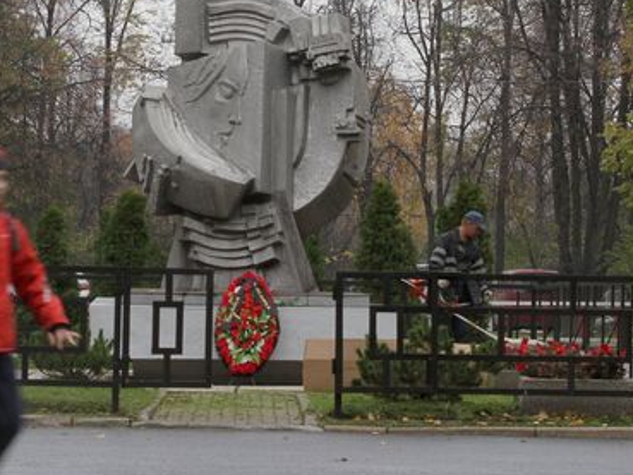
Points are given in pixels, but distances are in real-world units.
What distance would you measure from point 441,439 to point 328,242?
1927 inches

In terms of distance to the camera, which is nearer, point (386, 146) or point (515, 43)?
point (515, 43)

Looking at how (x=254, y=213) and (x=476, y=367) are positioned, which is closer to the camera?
(x=476, y=367)

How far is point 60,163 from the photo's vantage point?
155 feet

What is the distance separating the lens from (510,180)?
53.6m

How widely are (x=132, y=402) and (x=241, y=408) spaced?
110 centimetres

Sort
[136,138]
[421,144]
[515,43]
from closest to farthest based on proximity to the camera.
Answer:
1. [136,138]
2. [515,43]
3. [421,144]

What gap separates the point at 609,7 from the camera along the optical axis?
45753mm

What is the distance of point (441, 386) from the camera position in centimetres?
1566

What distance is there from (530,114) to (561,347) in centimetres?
3159

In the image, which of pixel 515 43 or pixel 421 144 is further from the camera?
pixel 421 144

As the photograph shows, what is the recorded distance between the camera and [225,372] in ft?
71.9

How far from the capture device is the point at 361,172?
80.0 ft

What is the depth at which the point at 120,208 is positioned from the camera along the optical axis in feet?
115

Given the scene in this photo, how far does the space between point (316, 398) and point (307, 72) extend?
7066mm

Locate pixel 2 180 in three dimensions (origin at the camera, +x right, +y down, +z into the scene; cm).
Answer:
(-144, -26, 803)

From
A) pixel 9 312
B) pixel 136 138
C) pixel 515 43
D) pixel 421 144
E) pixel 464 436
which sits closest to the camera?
pixel 9 312

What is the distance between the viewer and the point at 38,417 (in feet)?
49.2

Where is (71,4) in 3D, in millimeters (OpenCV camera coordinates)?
(-7296, -6938, 52159)

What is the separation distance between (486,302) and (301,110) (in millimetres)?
6804

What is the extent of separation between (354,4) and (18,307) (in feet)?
132

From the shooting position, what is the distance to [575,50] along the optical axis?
148 feet

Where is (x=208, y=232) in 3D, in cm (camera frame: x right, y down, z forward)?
(-146, -7, 2376)
